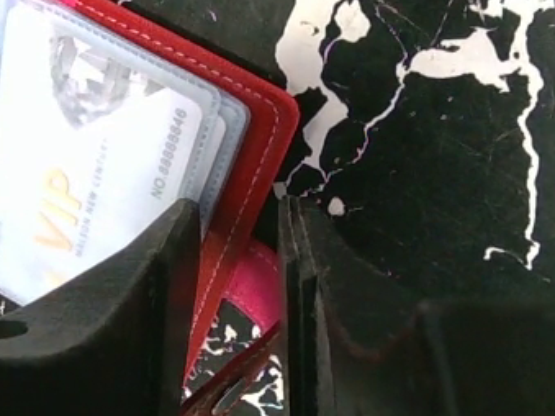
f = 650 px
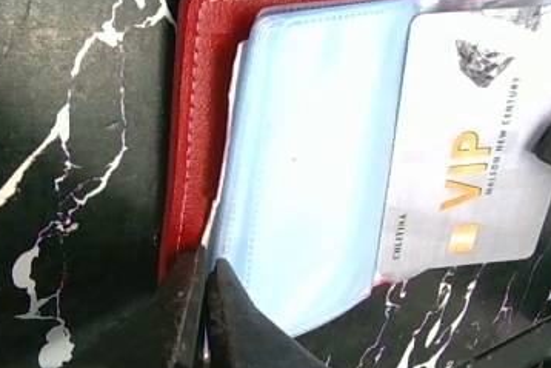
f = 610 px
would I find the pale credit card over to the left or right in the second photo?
right
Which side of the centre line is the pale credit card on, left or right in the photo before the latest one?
left
